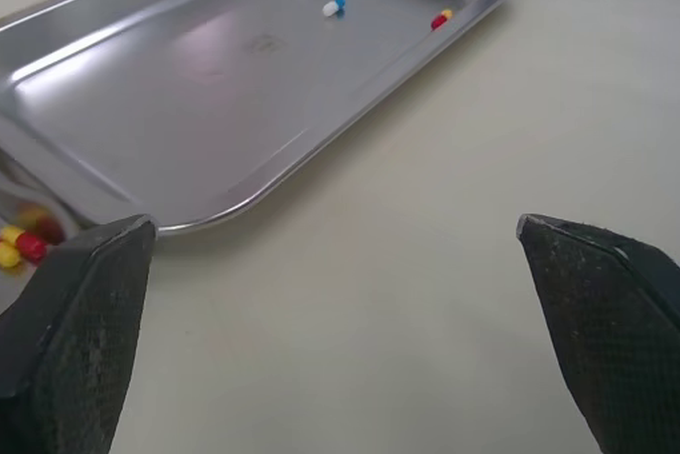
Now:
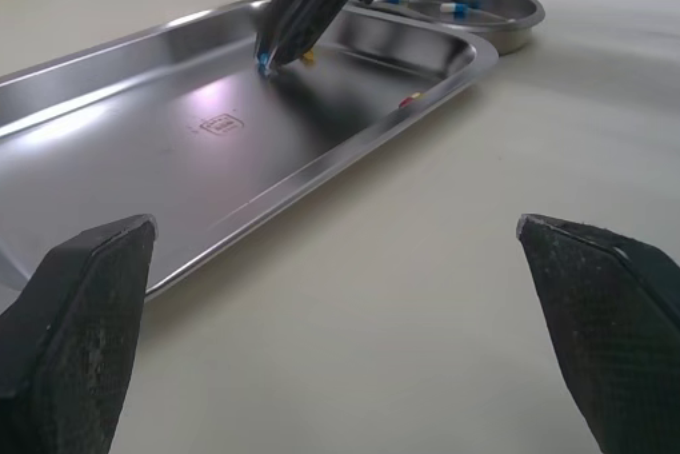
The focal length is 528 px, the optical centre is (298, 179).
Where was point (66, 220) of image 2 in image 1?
[138, 141]
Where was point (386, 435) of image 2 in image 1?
[464, 308]
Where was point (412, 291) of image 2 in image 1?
[467, 193]
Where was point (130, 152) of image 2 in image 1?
[181, 75]
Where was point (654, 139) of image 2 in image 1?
[671, 50]
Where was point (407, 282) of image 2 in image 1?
[462, 185]
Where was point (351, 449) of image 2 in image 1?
[436, 319]
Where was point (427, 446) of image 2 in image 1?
[501, 313]
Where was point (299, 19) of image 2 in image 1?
moved
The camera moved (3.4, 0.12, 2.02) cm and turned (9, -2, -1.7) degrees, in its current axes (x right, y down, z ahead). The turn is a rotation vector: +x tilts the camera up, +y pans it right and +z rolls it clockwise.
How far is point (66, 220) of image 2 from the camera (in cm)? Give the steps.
Match in image 1: (138, 141)
Lens distortion: small
With the camera's turn undone = (138, 141) rotated by (-9, 2, 1.7) degrees = (158, 220)
Disparity in x = 158 − 66 = 92 px
Pixels from centre = 158 − 298 = -140 px
Depth = (focal length × move right − pixels from centre × move ahead) / disparity = (528 × 3.4 − (-140) × 2.02) / 92 = (1795.2 − (-282.8)) / 92 = 2078 / 92 = 22.6 cm
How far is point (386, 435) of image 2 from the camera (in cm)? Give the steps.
Match in image 1: (464, 308)
Lens distortion: small
With the camera's turn undone = (464, 308) rotated by (-9, 2, 1.7) degrees = (489, 408)
Disparity in x = 489 − 386 = 103 px
Pixels from centre = 489 − 298 = 191 px
Depth = (focal length × move right − pixels from centre × move ahead) / disparity = (528 × 3.4 − 191 × 2.02) / 103 = (1795.2 − 385.82) / 103 = 1409.38 / 103 = 13.7 cm
